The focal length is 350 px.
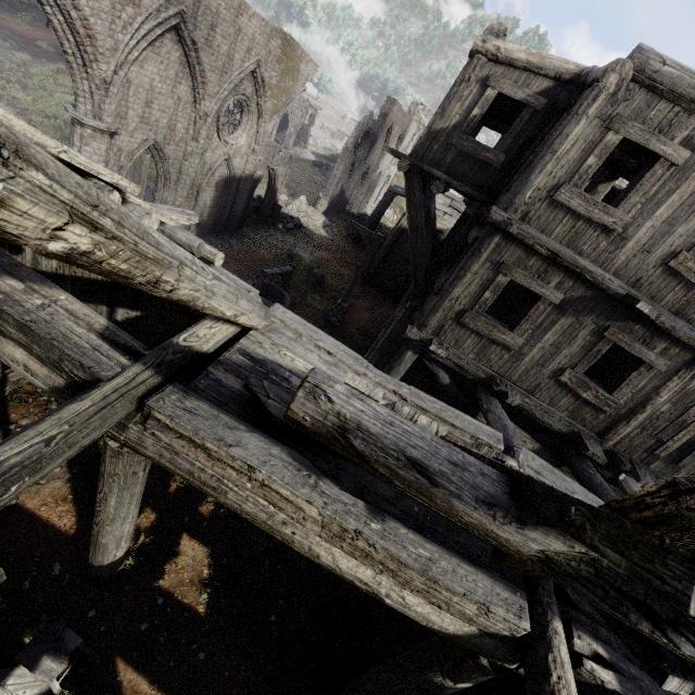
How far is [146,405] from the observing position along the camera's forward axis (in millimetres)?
3363

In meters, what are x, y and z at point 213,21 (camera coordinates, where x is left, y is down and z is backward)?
(4.48, -10.91, -11.62)

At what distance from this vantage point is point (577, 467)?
7133 millimetres

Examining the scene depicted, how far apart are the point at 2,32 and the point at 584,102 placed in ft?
165

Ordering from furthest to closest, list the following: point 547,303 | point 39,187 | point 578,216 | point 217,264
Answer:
point 547,303
point 578,216
point 217,264
point 39,187

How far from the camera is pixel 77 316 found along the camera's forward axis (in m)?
3.77

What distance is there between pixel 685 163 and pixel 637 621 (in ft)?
24.7

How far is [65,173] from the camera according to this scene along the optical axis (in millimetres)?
1514

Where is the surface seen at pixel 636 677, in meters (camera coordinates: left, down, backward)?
(-2.94, 3.35, -3.53)

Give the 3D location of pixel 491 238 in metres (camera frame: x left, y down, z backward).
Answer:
(-2.77, -2.10, -6.69)

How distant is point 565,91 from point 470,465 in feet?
31.1

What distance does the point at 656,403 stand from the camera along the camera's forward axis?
7.03 metres

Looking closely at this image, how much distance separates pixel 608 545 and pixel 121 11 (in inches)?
568

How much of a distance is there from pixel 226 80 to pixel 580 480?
17148 millimetres

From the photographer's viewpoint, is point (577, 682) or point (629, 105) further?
point (629, 105)

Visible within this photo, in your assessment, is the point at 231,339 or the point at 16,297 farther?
the point at 231,339

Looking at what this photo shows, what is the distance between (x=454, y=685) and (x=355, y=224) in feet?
46.8

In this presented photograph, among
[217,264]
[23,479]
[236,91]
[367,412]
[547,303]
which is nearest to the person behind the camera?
[367,412]

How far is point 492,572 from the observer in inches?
143

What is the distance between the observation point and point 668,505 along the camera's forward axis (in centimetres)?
91

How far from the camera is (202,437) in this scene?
3350 millimetres

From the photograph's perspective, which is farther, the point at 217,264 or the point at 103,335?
the point at 217,264

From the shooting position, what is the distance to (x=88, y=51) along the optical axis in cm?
918
